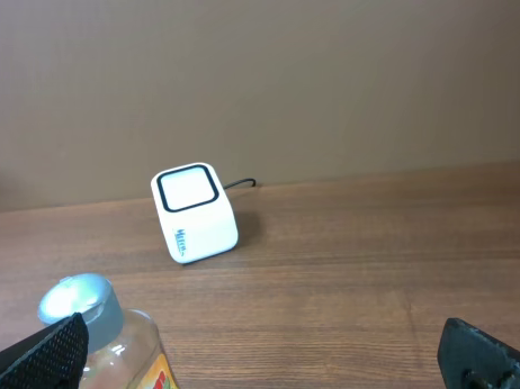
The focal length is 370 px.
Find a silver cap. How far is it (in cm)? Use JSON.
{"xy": [82, 293], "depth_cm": 16.0}
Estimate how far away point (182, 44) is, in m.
0.542
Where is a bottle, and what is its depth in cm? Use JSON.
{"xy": [127, 377], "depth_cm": 16.9}
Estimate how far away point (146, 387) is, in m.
0.179
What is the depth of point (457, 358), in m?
0.086
